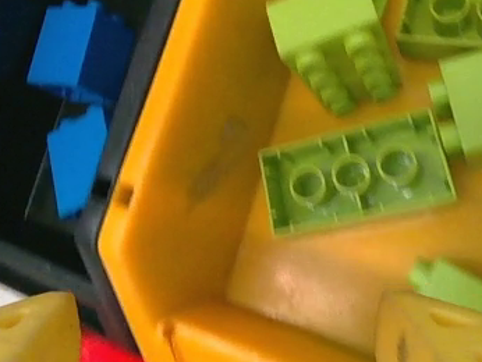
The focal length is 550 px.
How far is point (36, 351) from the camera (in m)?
0.074
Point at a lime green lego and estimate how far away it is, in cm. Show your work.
Location: (328, 31)
Edges: (287, 64), (382, 28)
Size in pixels = √((382 - 287)² + (64 - 28)²) = 102 px
Actual size ≈ 3.1 cm
Distance from the camera = focal length · actual size / size in pixels = 550 · 3.1 / 102 = 16.7 cm
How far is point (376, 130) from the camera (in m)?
0.194
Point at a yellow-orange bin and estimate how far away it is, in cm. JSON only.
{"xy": [257, 316], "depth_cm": 20.9}
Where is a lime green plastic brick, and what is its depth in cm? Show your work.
Location: (378, 170)
Edges: (268, 198), (444, 154)
Size in pixels = √((444 - 268)² + (198 - 154)²) = 181 px
Actual size ≈ 6.3 cm
Distance from the camera = focal length · actual size / size in pixels = 550 · 6.3 / 181 = 19.1 cm
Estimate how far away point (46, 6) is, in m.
0.268
